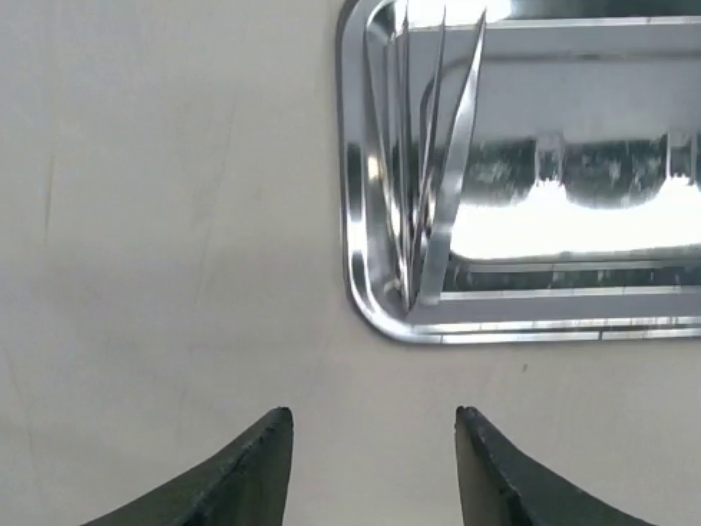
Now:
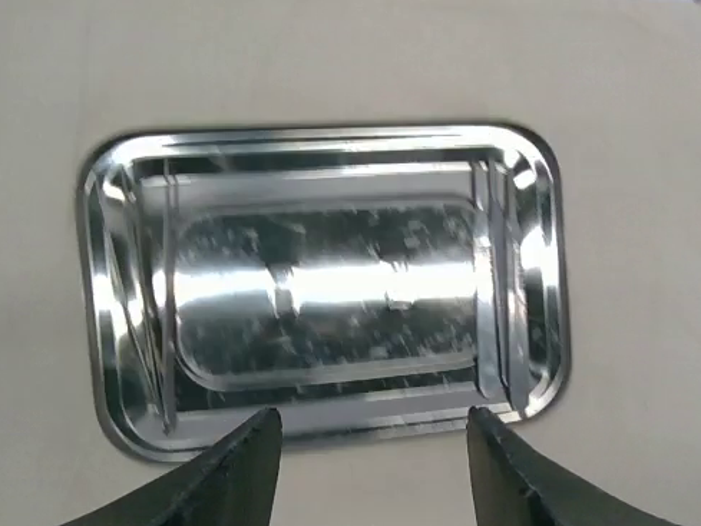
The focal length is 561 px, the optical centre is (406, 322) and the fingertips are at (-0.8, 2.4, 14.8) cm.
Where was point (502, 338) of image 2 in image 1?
out of view
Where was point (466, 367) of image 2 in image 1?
out of view
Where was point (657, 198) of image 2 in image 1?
out of view
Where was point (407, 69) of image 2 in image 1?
out of view
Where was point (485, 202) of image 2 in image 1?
out of view
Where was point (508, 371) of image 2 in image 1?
out of view
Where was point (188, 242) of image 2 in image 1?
[452, 100]
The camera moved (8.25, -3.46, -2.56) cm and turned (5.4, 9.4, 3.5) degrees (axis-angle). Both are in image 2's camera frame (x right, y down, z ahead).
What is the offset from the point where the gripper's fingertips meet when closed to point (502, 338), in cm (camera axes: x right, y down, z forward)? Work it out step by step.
In image 1: out of view, so can't triangulate
Estimated depth ≈ 31.2 cm
Right of the camera = (x - centre x) * depth / focal length = (502 - 406) * 31.2 / 561 = 5.3 cm
Down from the camera = (y - centre y) * depth / focal length = (338 - 322) * 31.2 / 561 = 0.9 cm
From the fingertips = (right, down, depth) - fingertips = (5.3, 0.9, 31.2) - (-0.8, 2.4, 14.8) = (6.1, -1.5, 16.4) cm
Would closing now pinch that exact spot? no
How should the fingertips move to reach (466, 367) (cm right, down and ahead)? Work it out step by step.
In image 1: out of view, so can't triangulate
Estimated depth ≈ 30.9 cm
Right of the camera = (x - centre x) * depth / focal length = (466 - 406) * 30.9 / 561 = 3.3 cm
Down from the camera = (y - centre y) * depth / focal length = (367 - 322) * 30.9 / 561 = 2.5 cm
From the fingertips = (right, down, depth) - fingertips = (3.3, 2.5, 30.9) - (-0.8, 2.4, 14.8) = (4.1, 0.1, 16.1) cm
Would closing now pinch that exact spot? no
